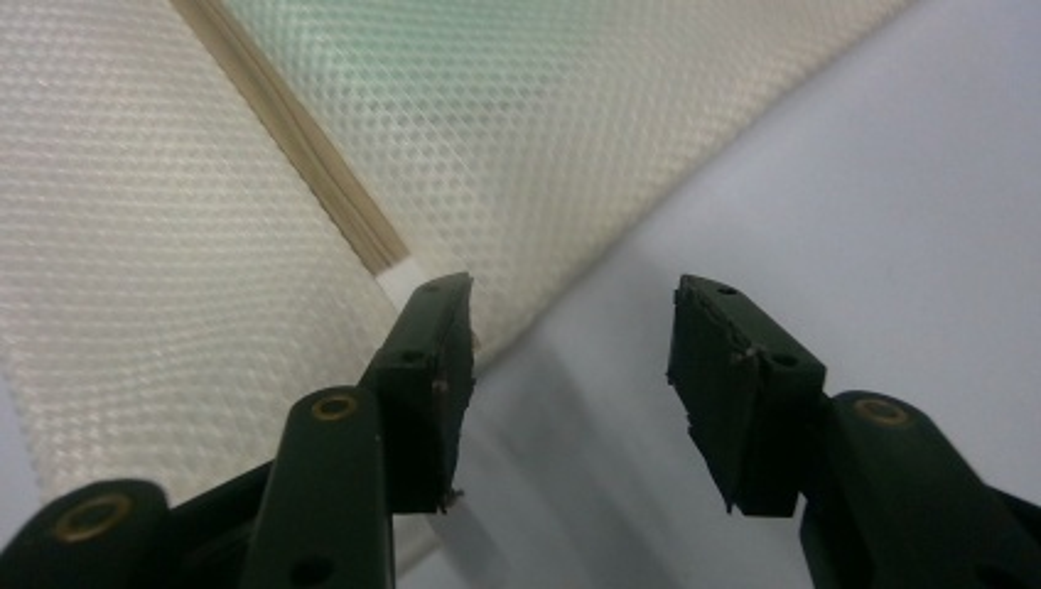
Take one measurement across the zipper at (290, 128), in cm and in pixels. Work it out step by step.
Physical size ≈ 1.2 cm
Edge pixels: (275, 140), (309, 115)
Size in the image = sqrt((309 - 275)^2 + (140 - 115)^2) = 42 px
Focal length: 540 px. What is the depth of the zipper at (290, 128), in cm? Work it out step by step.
Depth = focal length * physical size / size in the image = 540 * 1.2 / 42 = 15.4 cm
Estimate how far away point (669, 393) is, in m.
0.137
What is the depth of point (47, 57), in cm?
14.8
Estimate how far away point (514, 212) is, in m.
0.140
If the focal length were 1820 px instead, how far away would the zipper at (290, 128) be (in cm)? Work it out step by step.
Depth = focal length * physical size / size in the image = 1820 * 1.2 / 42 = 52.0 cm
